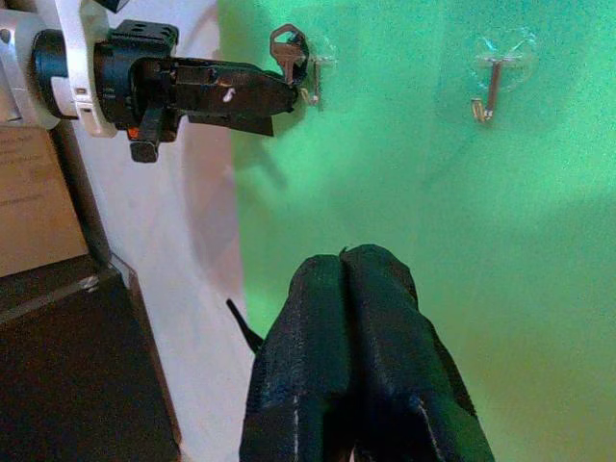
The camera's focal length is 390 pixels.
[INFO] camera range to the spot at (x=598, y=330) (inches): 6.6
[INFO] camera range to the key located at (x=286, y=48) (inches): 8.6
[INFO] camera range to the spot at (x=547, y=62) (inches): 5.8
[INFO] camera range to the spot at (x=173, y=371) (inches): 28.5
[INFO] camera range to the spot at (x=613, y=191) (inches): 5.8
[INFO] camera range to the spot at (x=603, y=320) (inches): 6.5
